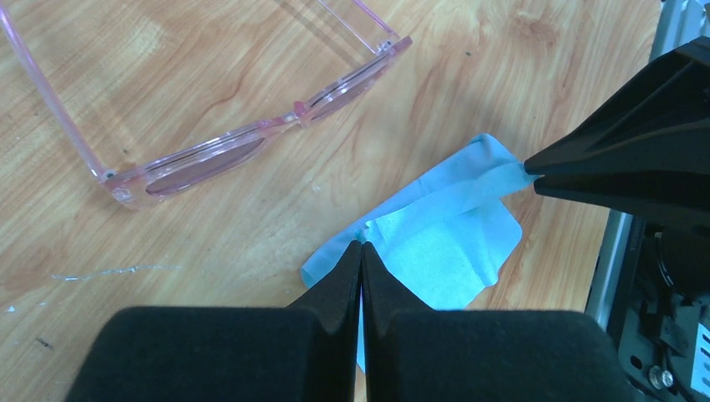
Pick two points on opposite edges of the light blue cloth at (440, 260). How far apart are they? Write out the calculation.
True span ≈ 7.2 cm
Endpoints: (395, 195), (469, 302)
Apparent span = √((469 - 395)² + (302 - 195)²) = 130 px
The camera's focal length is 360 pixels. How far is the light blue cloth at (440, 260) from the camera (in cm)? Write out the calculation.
Depth = focal length × true span / apparent span = 360 × 7.2 / 130 = 19.9 cm
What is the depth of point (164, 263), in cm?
15.3
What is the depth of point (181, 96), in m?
0.170
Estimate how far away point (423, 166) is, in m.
0.211
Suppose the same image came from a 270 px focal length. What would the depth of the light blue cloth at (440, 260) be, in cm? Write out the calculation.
Depth = focal length × true span / apparent span = 270 × 7.2 / 130 = 15.0 cm
